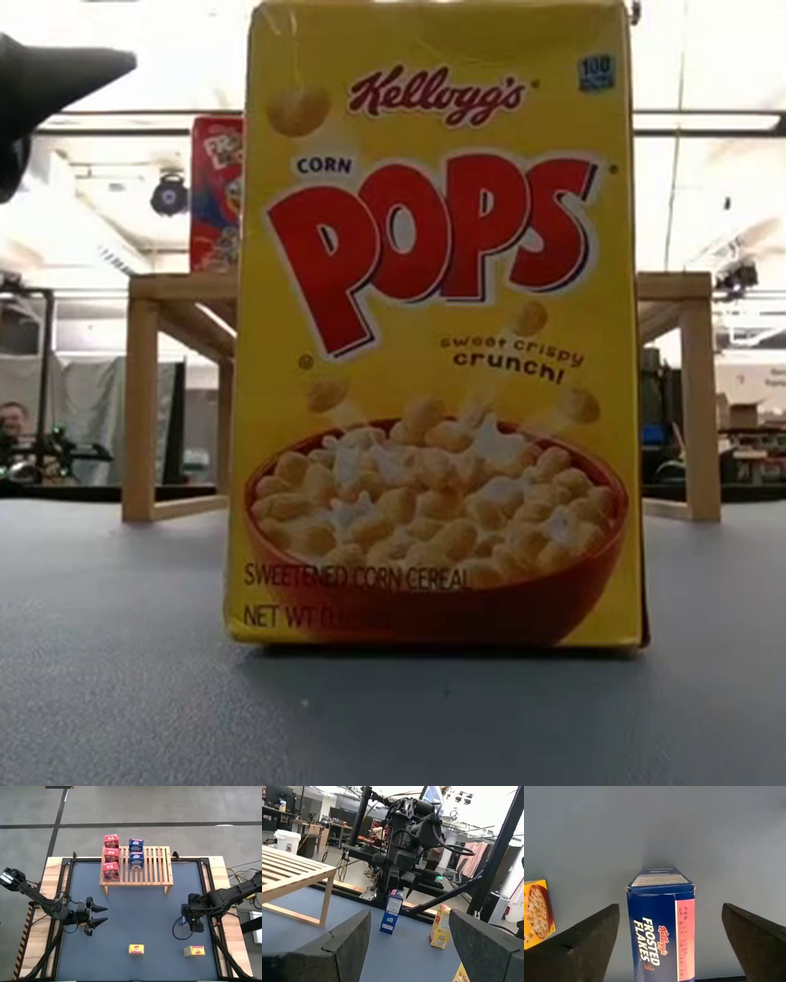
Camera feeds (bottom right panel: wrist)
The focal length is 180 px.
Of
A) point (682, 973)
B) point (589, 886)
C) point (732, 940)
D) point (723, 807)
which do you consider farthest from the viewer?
point (589, 886)

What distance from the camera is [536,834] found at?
22.5cm

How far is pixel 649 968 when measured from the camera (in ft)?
0.382

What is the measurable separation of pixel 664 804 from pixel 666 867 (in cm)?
7.9

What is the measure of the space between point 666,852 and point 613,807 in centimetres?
8.5

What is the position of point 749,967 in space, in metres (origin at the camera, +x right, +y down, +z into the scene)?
(0.044, 0.039, 0.080)

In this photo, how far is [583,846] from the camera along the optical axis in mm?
228

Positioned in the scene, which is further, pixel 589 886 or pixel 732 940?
pixel 589 886

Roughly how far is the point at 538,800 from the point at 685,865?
20.0 centimetres

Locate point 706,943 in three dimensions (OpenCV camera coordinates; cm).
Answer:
(7.5, 8.7, 25.6)

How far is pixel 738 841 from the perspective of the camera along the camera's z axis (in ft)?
0.741

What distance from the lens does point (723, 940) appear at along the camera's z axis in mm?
255

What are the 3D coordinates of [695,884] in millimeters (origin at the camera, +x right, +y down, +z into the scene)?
(54, 0, 238)

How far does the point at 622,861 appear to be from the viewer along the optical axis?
232 millimetres

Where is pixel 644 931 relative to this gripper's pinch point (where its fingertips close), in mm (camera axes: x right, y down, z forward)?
(-19, 12, 1)

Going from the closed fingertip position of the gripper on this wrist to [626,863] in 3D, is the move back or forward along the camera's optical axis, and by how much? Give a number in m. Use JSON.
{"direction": "forward", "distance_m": 0.124}

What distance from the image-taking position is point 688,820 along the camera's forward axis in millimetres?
221

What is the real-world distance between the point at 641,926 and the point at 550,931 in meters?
0.180

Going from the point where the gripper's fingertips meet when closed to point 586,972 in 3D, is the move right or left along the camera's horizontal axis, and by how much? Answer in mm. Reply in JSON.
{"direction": "left", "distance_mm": 39}

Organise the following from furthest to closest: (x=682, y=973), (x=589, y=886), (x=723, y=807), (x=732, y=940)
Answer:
(x=589, y=886), (x=723, y=807), (x=682, y=973), (x=732, y=940)

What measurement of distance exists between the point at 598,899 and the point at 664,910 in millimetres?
161

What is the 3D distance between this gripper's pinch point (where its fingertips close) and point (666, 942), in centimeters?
2.0

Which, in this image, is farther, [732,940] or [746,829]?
[746,829]

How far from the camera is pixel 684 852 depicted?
0.752ft

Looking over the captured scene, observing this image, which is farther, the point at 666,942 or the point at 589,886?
the point at 589,886

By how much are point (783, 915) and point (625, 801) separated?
0.266 metres

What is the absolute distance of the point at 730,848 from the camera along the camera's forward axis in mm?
228
